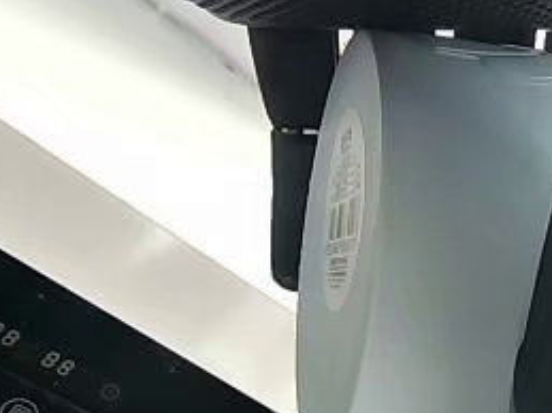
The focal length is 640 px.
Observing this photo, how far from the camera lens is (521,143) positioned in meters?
0.084

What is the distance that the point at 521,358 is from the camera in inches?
3.24

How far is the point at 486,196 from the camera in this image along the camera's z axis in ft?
0.274

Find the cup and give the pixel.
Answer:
(429, 248)

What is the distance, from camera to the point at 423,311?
3.34 inches

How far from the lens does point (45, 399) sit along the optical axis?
343 mm

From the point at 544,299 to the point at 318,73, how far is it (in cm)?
7.5

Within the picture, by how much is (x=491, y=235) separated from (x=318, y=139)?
0.055 m

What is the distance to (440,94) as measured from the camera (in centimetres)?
8.9

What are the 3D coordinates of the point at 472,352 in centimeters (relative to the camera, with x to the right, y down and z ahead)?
(2.6, 2.0, 8.5)

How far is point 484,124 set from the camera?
0.086 meters

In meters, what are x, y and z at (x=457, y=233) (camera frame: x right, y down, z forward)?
(0.023, 0.004, 0.084)

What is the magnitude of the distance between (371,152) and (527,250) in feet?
0.084

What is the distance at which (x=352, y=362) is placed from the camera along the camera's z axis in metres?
0.092
